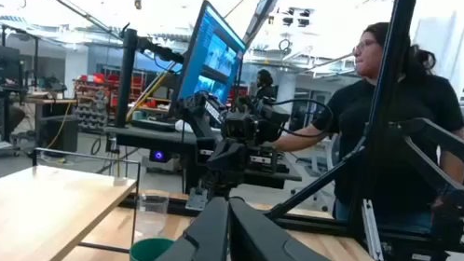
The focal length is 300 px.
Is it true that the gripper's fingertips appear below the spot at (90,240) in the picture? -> no
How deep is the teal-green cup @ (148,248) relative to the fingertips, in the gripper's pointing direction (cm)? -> 26.7
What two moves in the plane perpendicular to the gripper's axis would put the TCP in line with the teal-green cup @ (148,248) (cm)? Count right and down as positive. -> -8.5, 21.5
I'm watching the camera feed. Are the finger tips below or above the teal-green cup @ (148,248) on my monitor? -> above
